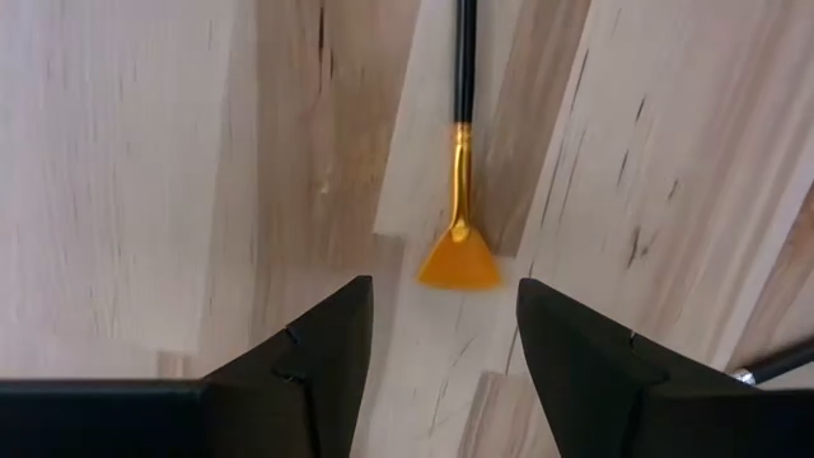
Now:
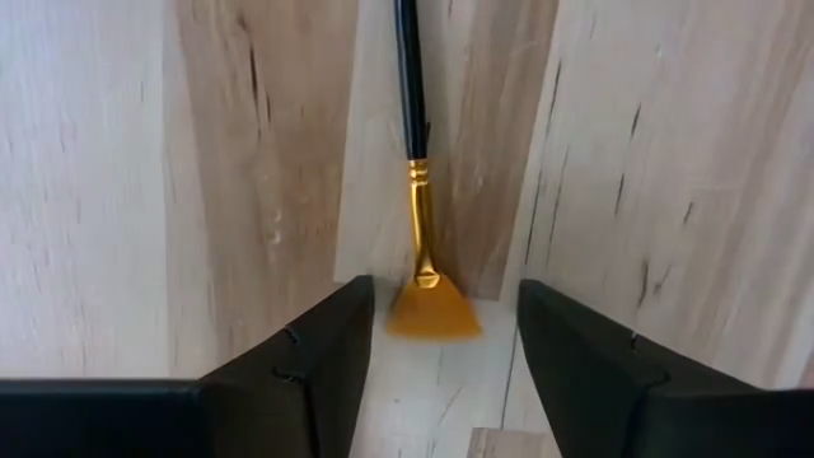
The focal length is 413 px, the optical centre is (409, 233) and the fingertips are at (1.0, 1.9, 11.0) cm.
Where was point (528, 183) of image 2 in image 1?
[551, 153]
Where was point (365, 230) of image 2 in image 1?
[408, 186]
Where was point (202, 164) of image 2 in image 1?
[263, 114]
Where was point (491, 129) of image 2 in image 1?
[525, 105]
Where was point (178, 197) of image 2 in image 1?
[235, 144]
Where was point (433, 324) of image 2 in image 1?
[457, 275]
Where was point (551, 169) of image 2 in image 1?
[570, 144]
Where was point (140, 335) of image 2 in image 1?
[178, 278]
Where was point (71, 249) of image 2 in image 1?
[118, 190]
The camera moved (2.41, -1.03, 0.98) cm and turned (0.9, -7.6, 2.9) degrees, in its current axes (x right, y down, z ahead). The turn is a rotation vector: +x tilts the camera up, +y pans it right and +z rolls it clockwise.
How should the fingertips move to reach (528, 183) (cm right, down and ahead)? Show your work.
Match in image 1: (551, 153)
Lens distortion: small
Corrected for the turn = (551, 153) rotated by (-0.9, 7.6, -2.9) degrees = (611, 147)
Shift in x = 611 - 528 = 83 px
Pixels from centre = 611 - 409 = 202 px
Depth = (focal length × move right - pixels from centre × move ahead) / shift = (413 × 2.41 - 202 × 0.98) / 83 = (995.33 - 197.96) / 83 = 797.37 / 83 = 9.6 cm
Right of the camera = (x - centre x) × depth / focal length = (528 - 409) × 9.6 / 413 = 2.8 cm
Down from the camera = (y - centre y) × depth / focal length = (183 - 233) × 9.6 / 413 = -1.2 cm
Offset = (right, down, depth) - fingertips = (2.8, -1.2, 9.6) - (1.0, 1.9, 11.0) = (1.8, -3.1, -1.4) cm
Would closing now pinch that exact spot? no
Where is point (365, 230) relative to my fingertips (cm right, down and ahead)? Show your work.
Match in image 1: (408, 186)
Lens distortion: small
Corrected for the turn = (408, 186) rotated by (-0.9, 7.6, -2.9) degrees = (461, 191)
Shift in x = 461 - 365 = 96 px
Pixels from centre = 461 - 409 = 52 px
Depth = (focal length × move right - pixels from centre × move ahead) / shift = (413 × 2.41 - 52 × 0.98) / 96 = (995.33 - 50.96) / 96 = 944.37 / 96 = 9.8 cm
Right of the camera = (x - centre x) × depth / focal length = (365 - 409) × 9.8 / 413 = -1.0 cm
Down from the camera = (y - centre y) × depth / focal length = (230 - 233) × 9.8 / 413 = -0.1 cm
Offset = (right, down, depth) - fingertips = (-1.0, -0.1, 9.8) - (1.0, 1.9, 11.0) = (-2.0, -2.0, -1.2) cm
Would closing now pinch that exact spot? no
